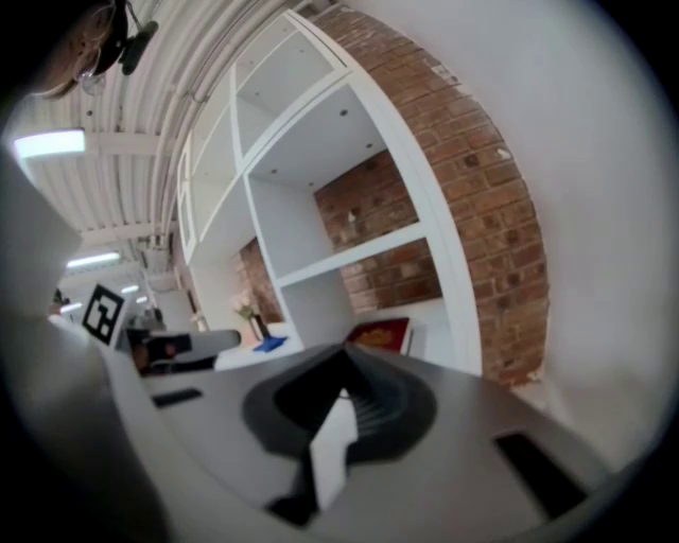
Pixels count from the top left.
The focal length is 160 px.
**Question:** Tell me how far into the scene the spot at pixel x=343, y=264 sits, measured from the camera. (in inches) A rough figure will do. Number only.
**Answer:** 8

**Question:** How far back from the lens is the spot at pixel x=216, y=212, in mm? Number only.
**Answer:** 360

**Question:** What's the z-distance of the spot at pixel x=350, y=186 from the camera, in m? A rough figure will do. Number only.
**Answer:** 0.48

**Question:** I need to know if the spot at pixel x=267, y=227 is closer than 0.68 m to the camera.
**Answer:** Yes

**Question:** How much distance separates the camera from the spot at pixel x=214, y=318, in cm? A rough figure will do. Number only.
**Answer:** 69

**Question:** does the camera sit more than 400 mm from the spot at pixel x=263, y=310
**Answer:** Yes

